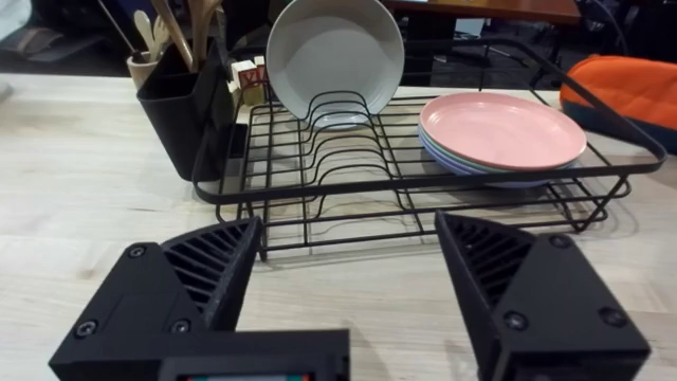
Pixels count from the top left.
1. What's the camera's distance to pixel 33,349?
Around 11.7 in.
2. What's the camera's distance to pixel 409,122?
Around 21.7 in.
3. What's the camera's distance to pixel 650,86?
Around 19.4 in.
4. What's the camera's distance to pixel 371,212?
Around 16.1 in.
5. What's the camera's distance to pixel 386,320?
Around 12.5 in.
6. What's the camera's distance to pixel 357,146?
Around 19.9 in.
